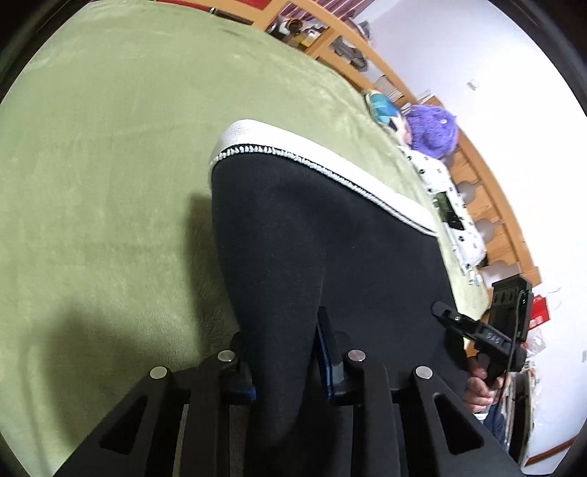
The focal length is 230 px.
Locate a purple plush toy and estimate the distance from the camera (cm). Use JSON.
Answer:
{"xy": [433, 128], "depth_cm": 93.4}

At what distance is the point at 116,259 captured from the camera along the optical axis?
0.11m

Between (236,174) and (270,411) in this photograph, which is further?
(236,174)

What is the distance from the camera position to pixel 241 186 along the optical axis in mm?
113

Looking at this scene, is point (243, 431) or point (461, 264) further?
point (461, 264)

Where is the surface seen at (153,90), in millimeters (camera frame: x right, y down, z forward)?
(-155, -188, 170)

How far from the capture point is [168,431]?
4.7 cm

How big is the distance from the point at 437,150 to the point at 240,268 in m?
1.40

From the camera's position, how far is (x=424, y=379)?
6.0 cm

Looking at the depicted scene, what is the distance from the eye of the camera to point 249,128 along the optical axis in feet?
0.40

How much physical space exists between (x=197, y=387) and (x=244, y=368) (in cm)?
2.2

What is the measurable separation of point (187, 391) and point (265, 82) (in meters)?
0.46

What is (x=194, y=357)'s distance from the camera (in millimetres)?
113

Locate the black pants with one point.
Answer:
(312, 239)

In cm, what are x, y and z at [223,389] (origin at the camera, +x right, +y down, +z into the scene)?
(-2.3, 4.6, 6.6)

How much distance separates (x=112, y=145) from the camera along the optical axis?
0.408 feet

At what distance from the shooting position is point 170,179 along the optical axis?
149mm

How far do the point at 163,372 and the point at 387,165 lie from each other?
652 millimetres

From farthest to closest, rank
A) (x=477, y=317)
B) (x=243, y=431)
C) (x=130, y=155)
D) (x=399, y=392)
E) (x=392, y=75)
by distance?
(x=392, y=75)
(x=477, y=317)
(x=130, y=155)
(x=243, y=431)
(x=399, y=392)
